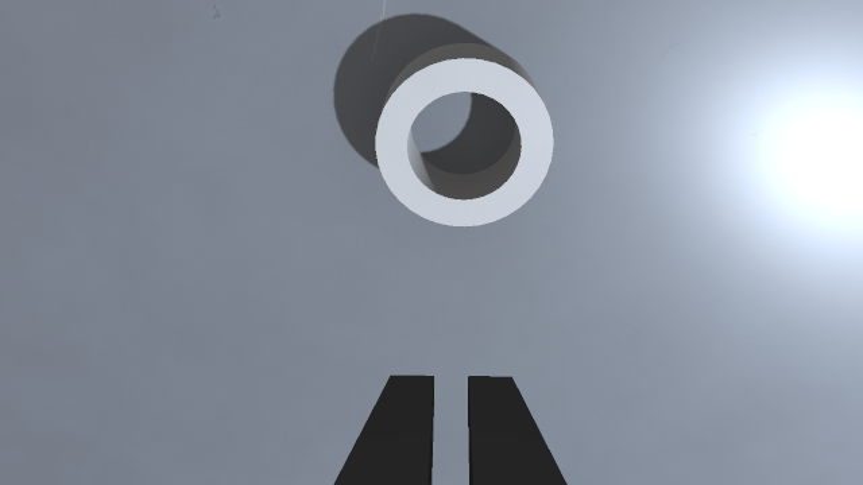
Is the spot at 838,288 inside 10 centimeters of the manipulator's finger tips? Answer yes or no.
no

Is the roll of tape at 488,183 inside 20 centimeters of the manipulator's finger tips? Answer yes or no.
yes

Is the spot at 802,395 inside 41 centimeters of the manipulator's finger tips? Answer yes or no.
yes

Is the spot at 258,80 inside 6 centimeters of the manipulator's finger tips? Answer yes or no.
no

